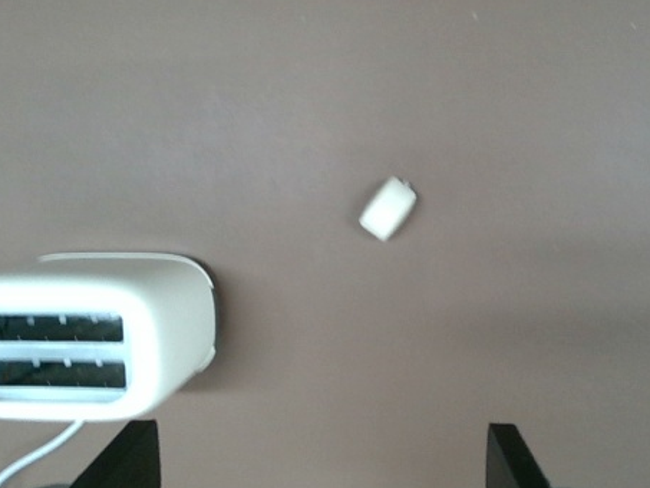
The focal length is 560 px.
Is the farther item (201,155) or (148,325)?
(201,155)

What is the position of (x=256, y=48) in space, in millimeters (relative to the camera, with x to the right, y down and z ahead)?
(-75, -214, 612)

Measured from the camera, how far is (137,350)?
19.76 inches

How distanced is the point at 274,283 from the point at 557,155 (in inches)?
13.39

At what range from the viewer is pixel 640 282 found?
0.584 m

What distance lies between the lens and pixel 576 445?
0.609 m

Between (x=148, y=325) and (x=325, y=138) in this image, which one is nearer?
(x=148, y=325)

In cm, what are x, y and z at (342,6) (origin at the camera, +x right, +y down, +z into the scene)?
(1.9, -25.5, 59.6)

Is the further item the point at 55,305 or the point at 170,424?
the point at 170,424

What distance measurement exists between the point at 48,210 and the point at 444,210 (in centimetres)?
45.4

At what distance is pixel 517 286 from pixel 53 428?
22.59 inches

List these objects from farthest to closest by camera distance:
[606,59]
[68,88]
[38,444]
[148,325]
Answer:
[38,444]
[68,88]
[606,59]
[148,325]

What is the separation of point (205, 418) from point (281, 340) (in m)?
0.133

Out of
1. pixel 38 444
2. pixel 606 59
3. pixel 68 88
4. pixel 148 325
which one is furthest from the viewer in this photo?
pixel 38 444

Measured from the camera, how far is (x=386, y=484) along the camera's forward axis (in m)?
0.641

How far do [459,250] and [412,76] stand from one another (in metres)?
0.195

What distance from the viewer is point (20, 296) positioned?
51.1 cm

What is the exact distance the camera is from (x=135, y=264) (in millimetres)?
597

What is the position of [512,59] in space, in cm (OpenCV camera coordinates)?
(20.0, -19.6, 57.9)

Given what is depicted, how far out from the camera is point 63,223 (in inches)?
25.97

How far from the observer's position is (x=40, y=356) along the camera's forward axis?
530 mm

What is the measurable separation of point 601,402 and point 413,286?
0.813 ft

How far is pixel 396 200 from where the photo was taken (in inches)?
22.89
